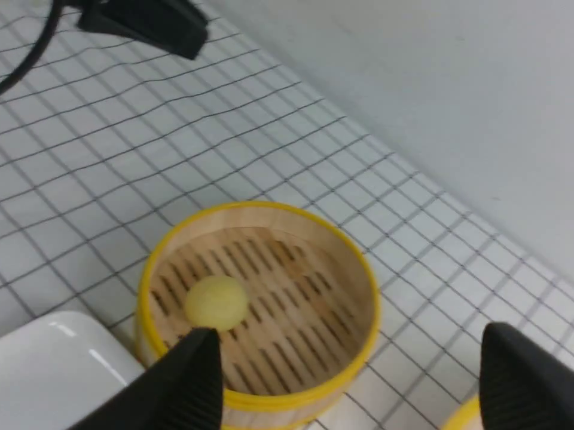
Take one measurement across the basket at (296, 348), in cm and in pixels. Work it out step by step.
True size: about 21.7 cm
Edge pixels: (167, 236), (349, 383)
Size in pixels = sqrt((349 - 167)^2 + (383 - 236)^2) = 234 px
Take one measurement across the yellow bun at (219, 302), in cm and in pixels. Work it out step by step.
True size: about 5.6 cm
Edge pixels: (187, 296), (247, 308)
Size in pixels = sqrt((247 - 187)^2 + (308 - 296)^2) = 61 px
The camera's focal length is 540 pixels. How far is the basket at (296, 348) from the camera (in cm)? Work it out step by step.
Depth = focal length * true size / size in pixels = 540 * 21.7 / 234 = 50.1 cm
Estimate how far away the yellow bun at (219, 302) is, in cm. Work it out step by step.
Depth = focal length * true size / size in pixels = 540 * 5.6 / 61 = 49.6 cm
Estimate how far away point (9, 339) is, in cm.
45.4
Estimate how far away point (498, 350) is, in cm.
10.5
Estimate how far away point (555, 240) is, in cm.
70.6
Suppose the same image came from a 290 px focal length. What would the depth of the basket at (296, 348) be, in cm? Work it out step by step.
Depth = focal length * true size / size in pixels = 290 * 21.7 / 234 = 26.9 cm
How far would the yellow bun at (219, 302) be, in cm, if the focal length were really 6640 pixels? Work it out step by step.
Depth = focal length * true size / size in pixels = 6640 * 5.6 / 61 = 609.6 cm
